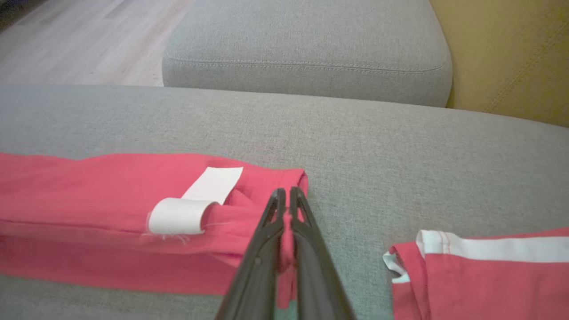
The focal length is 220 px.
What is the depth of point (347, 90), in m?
0.371
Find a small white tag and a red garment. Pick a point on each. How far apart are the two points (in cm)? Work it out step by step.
Small white tag: pixel (176, 214), depth ≈ 9.6 cm
Red garment: pixel (98, 222), depth ≈ 10.4 cm
Offset in the image plane ≈ 4.4 cm
Depth offset = 10.4 - 9.6 = 0.8 cm
Distance = √(offset in the image plane² + depth offset²) = √(4.4² + 0.8²) = 4.5 cm
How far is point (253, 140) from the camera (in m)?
0.227
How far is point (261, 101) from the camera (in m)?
0.273
